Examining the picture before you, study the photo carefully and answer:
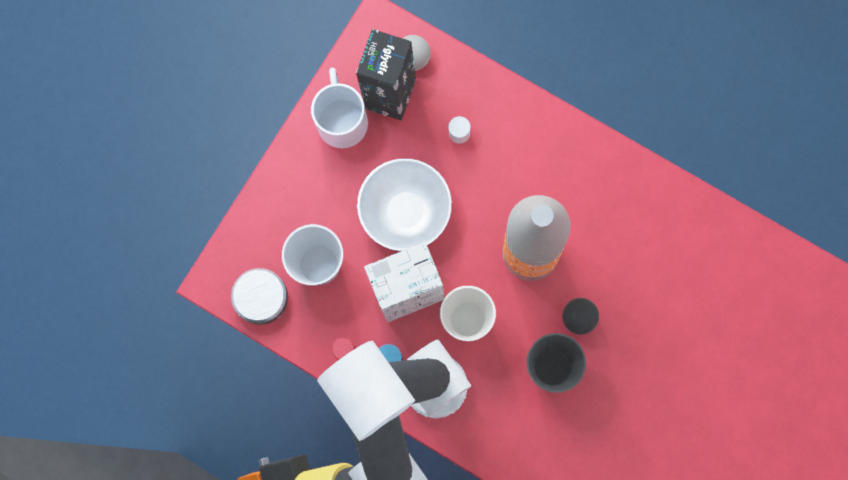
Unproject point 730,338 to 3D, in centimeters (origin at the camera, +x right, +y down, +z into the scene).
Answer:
(47.2, 15.2, 211.3)

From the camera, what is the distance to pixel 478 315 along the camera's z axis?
212.6cm

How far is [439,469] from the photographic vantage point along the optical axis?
2867 mm

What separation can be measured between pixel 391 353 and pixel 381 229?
7.79 inches

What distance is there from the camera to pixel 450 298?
2064 mm

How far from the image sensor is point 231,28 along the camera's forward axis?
304.5 centimetres

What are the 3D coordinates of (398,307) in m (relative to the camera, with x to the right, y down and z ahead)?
(-0.037, 0.099, 2.017)

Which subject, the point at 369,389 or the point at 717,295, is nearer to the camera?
the point at 369,389

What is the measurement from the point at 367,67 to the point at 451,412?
532mm

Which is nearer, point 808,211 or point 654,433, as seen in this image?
point 654,433

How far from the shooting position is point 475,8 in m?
3.038

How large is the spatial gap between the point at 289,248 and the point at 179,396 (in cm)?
94.4

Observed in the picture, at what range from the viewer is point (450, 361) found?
190.8cm

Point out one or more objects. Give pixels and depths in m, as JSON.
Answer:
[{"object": "bowl", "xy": [404, 204], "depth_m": 2.159}, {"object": "bottle", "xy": [535, 237], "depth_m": 1.875}]

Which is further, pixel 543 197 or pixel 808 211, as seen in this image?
pixel 808 211

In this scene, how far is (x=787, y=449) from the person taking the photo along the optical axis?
2.082 metres

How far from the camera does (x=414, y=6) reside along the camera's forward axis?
3042mm

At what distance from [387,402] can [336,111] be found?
0.841 metres
